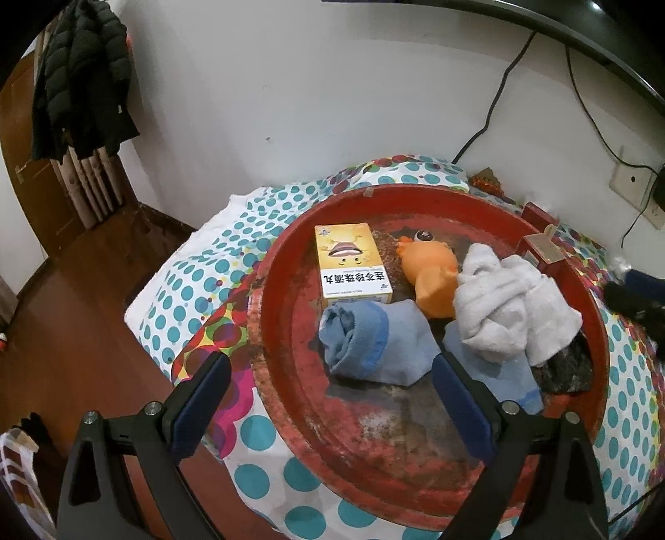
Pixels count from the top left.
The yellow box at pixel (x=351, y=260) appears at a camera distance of 20.2 cm.
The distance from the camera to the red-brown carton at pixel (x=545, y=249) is 19.4 cm.
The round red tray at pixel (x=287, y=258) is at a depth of 21.6 cm.
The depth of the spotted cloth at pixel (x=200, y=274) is 37.3 cm.
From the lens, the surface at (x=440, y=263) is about 18.6 cm away.
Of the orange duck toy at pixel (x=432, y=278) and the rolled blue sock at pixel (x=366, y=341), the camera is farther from the orange duck toy.
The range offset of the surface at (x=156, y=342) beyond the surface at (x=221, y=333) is 13.7 cm.
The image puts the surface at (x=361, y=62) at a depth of 33.2 cm.
